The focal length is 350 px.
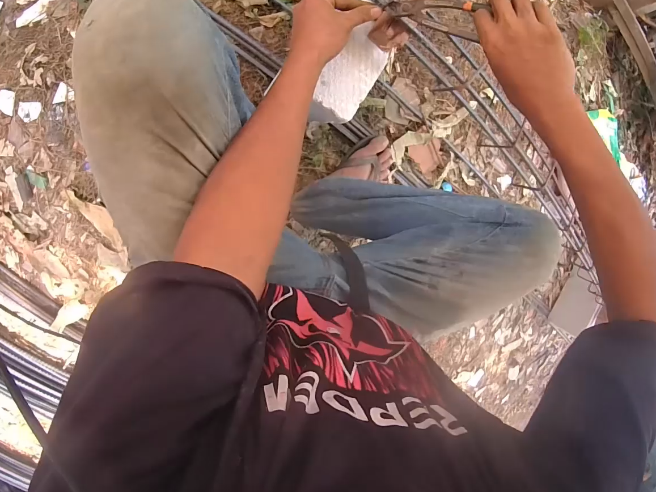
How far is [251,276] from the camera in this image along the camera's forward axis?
10.88 inches

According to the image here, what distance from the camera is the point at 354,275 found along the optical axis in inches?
17.23

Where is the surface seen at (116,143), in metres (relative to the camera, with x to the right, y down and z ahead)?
(-0.154, -0.073, 0.214)

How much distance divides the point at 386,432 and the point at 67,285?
697 millimetres

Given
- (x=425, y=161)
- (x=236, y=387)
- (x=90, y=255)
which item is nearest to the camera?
(x=236, y=387)

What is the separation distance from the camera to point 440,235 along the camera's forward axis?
48.2cm

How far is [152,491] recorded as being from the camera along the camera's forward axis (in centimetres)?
10.8

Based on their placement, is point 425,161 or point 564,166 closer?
point 564,166

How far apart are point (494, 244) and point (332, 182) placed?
325 mm

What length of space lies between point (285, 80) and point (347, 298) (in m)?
0.264

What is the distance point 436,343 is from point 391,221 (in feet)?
2.049

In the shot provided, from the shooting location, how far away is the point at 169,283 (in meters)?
0.205

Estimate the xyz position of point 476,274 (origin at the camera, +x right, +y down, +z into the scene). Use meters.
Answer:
(0.198, 0.040, 0.438)

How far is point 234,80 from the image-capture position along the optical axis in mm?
283

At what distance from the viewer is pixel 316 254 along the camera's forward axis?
0.425 metres

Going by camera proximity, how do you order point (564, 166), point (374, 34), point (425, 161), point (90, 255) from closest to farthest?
point (564, 166)
point (374, 34)
point (90, 255)
point (425, 161)

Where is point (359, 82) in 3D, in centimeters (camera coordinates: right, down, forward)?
(4.8, -23.8, 47.0)

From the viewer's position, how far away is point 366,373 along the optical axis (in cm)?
28.1

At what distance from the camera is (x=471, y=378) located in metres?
1.177

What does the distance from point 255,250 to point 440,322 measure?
30.1cm

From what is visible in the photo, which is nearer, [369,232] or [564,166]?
[564,166]

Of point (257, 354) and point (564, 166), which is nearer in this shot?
point (257, 354)

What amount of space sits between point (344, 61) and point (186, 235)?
340 mm
